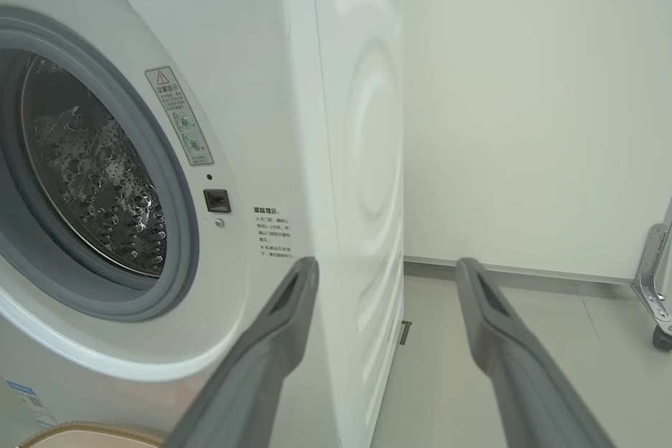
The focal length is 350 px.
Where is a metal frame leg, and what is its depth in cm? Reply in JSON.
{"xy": [668, 332], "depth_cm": 73.9}
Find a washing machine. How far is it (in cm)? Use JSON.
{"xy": [158, 116], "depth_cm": 29.8}
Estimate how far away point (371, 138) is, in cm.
44.6
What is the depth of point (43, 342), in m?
0.474
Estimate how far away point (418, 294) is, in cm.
102.6
